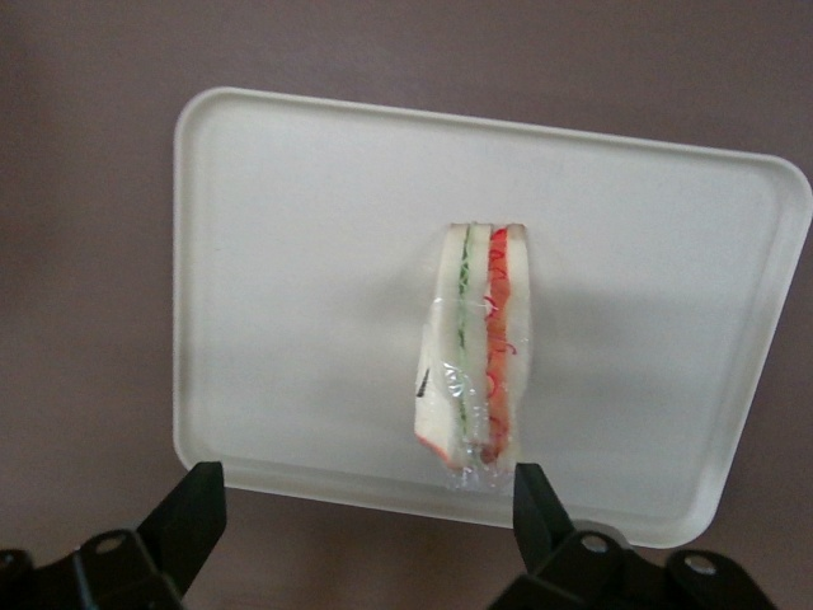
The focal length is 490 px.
**Before grasping the sandwich, does the gripper need to go left?**
no

**Report fingertip-to-tray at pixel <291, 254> range. Reply in plain English.**
From the fingertips, the distance to the tray comes to 18.4 cm.

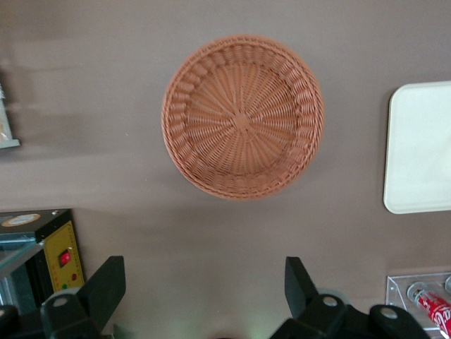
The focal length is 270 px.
**Before grasping the basket at pixel <244, 117>, does the gripper need to go left?**
no

